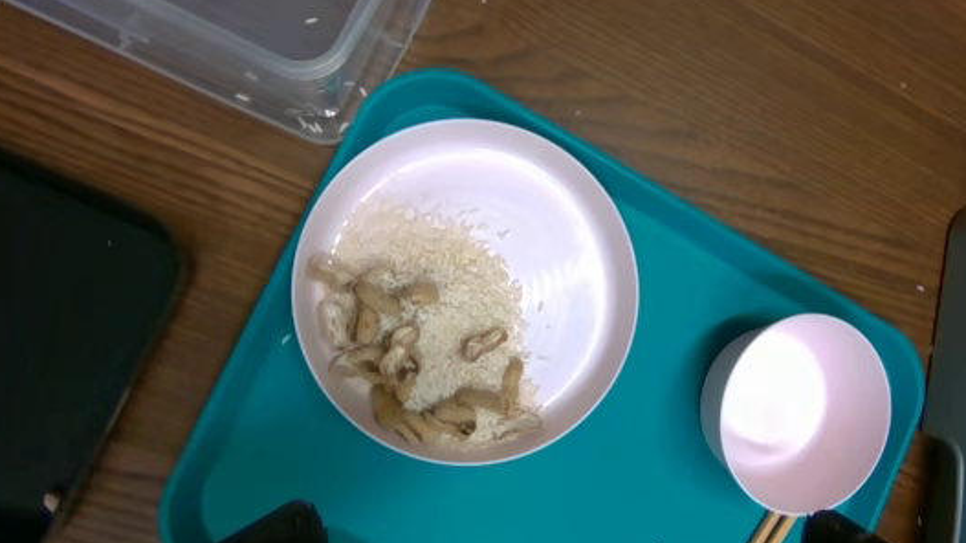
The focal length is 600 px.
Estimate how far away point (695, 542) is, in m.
0.39
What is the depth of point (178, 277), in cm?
29.7
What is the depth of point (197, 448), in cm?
29.7
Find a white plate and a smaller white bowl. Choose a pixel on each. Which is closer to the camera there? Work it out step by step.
White plate: pixel (450, 166), depth: about 32.7 cm
Smaller white bowl: pixel (796, 397), depth: about 39.7 cm
Compare the depths: 32.7 < 39.7
Closer: white plate
